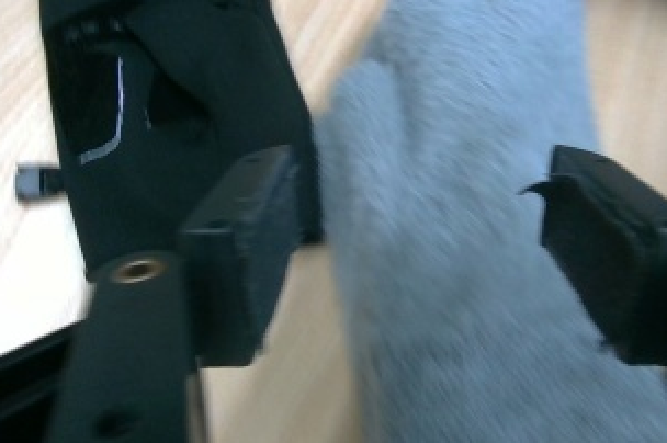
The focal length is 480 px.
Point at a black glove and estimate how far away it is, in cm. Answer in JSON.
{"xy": [174, 86], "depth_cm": 18.8}
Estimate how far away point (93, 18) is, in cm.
19.6
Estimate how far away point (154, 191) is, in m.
0.171
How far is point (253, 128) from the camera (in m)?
0.188
